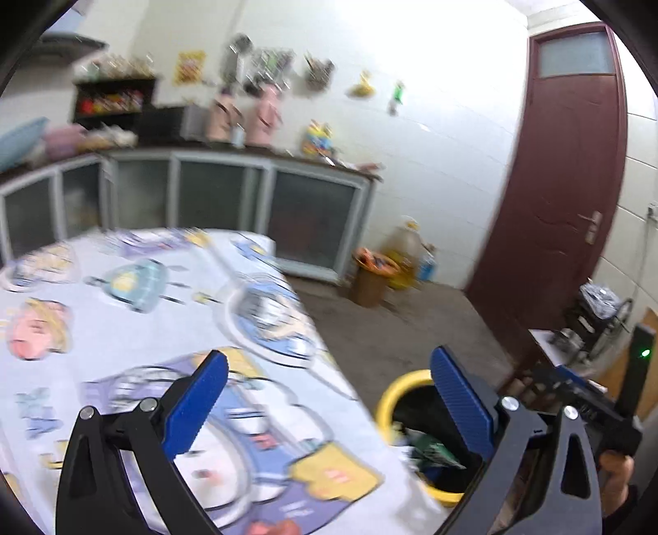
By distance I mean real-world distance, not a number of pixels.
The point at (137, 250) and the point at (453, 196) sit about 197 cm from each other.
Of the point at (137, 250) and the point at (343, 417), the one with the larger depth is the point at (137, 250).
Along the camera's viewing axis, the point at (360, 348) is 118 cm out.
